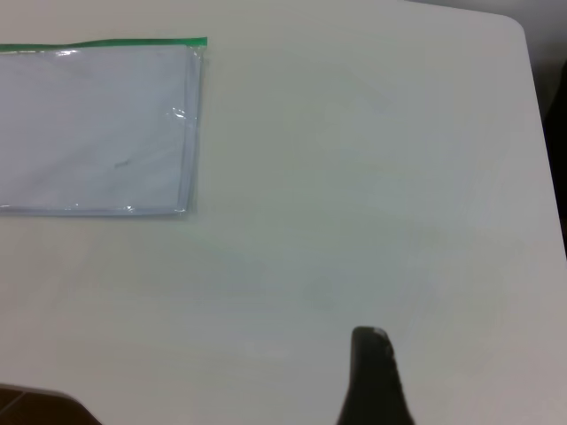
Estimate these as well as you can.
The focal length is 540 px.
What is the depth value of the spot at (176, 29)? No need to be exact. Spell it out. Sixty-four centimetres
From this vantage point, how far off is the spot at (502, 382)? No need to be exact. Spell it out. Forty-six centimetres
Is the spot at (441, 105) nearer the camera than the spot at (332, 274) is? (yes/no) No
Who's closer to the camera, the spot at (438, 324) or the spot at (345, 44)? The spot at (438, 324)
Range to the spot at (104, 98)? No need to be exact. Spell it out. Fifty-eight centimetres
distance the spot at (441, 105) and the spot at (332, 274)
No need to be exact. Spell it out. Twenty-five centimetres
From the spot at (176, 29), how far is the spot at (104, 98)? No need to be exact. Spell it out. Thirteen centimetres
